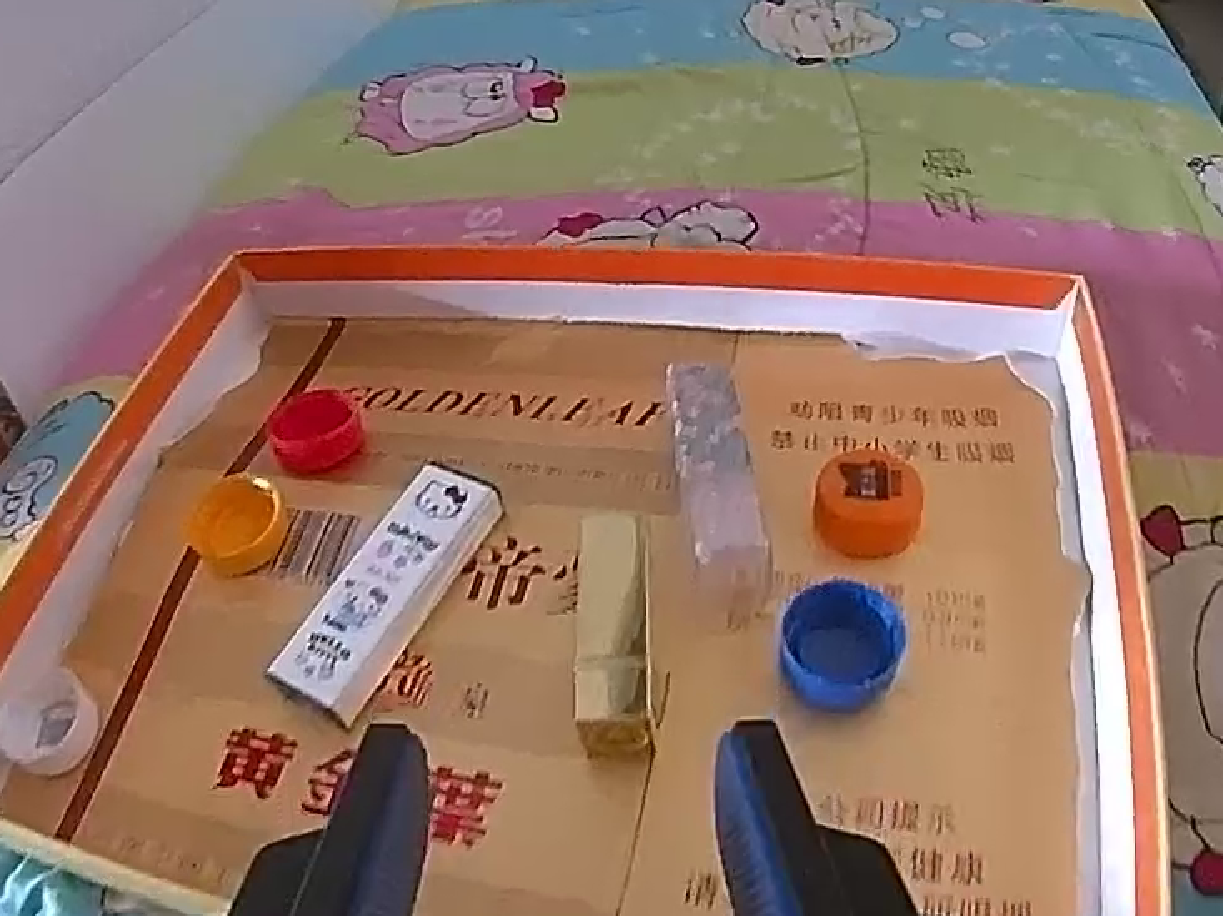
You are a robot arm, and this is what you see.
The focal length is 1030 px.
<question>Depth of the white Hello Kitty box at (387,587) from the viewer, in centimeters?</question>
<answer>26.5cm</answer>
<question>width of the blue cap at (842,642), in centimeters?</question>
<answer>3.2cm</answer>
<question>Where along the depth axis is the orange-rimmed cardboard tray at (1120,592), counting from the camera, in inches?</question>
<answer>8.8in</answer>
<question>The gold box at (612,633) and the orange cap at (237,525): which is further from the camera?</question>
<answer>The orange cap</answer>
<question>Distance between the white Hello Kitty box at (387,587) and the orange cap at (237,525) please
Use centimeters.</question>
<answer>5.9cm</answer>
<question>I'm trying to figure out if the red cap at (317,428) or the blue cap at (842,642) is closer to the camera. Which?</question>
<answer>The blue cap</answer>
